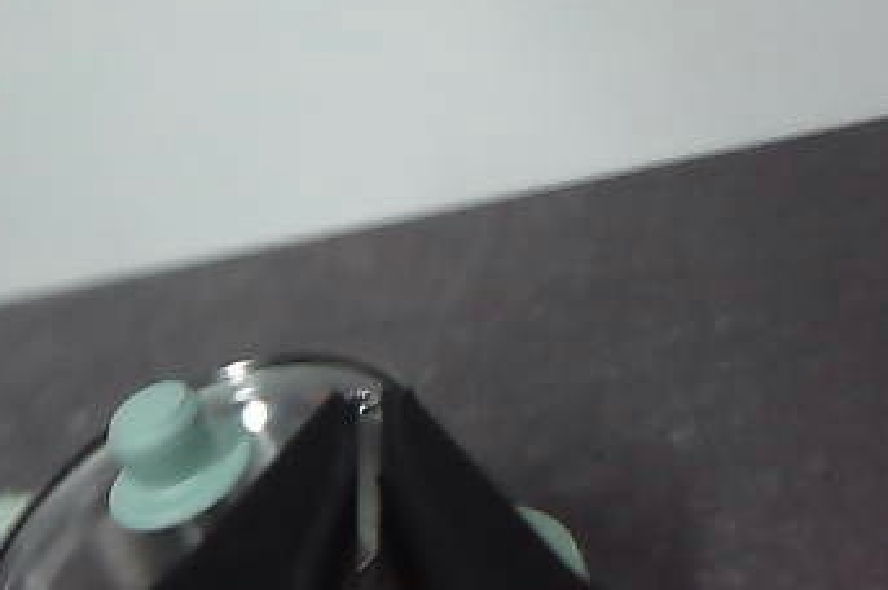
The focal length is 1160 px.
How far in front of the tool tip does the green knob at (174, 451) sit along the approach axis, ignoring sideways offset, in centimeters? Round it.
20
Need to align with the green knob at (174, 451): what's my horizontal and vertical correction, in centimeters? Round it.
6 to the left / 14 down
